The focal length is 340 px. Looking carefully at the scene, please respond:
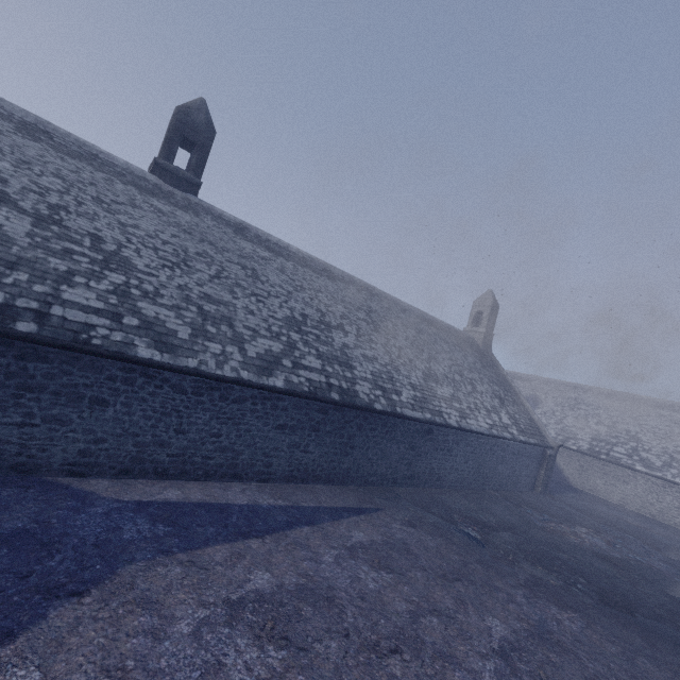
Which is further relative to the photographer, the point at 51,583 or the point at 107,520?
the point at 107,520

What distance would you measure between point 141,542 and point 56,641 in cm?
212

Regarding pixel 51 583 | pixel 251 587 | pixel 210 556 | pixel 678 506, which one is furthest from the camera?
pixel 678 506

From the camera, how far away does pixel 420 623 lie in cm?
611

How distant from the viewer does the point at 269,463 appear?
33.8 feet

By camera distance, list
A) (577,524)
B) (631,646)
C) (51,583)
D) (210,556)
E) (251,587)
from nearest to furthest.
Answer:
(51,583) → (251,587) → (210,556) → (631,646) → (577,524)

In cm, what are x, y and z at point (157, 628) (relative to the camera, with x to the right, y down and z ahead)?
(-242, 383, 452)

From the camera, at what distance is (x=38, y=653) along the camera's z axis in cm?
380

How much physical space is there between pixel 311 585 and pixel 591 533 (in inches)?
601

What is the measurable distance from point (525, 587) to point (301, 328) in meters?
9.98

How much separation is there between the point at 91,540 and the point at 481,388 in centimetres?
1938

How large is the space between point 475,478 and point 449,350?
757 cm

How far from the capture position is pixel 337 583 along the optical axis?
6.53m

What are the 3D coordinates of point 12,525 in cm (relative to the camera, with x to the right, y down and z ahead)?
(-539, 305, 559)

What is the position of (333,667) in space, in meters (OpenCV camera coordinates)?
(-0.10, 4.53, 4.70)

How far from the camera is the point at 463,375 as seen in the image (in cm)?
1989

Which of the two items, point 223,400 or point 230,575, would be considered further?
point 223,400

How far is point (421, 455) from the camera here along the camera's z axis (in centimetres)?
1437

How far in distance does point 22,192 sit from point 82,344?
5205mm

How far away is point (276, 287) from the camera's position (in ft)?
45.3

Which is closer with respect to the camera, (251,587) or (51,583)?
(51,583)

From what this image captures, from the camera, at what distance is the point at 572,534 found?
14.1 m

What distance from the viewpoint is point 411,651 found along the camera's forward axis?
5391mm
